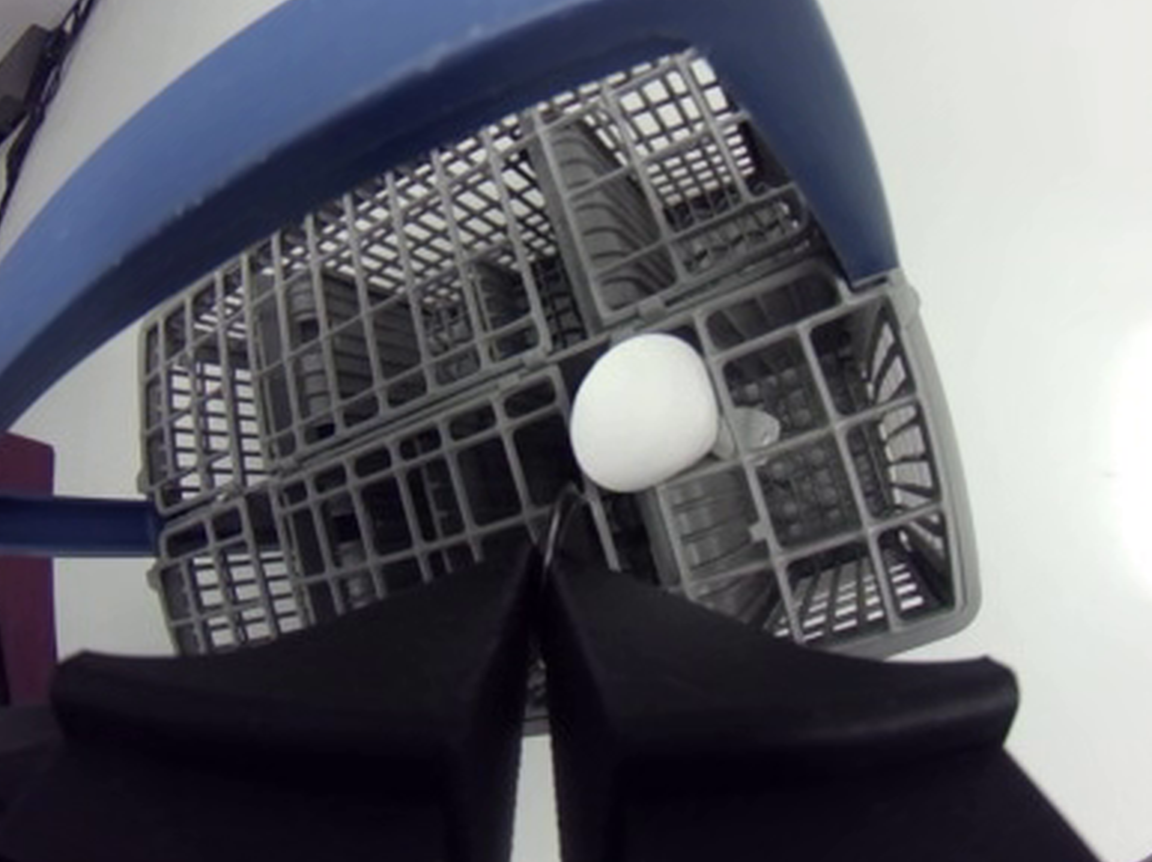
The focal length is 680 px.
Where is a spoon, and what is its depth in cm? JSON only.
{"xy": [643, 416], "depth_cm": 10.3}
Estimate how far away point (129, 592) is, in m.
0.400
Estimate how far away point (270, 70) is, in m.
0.046
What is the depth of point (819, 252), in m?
0.114
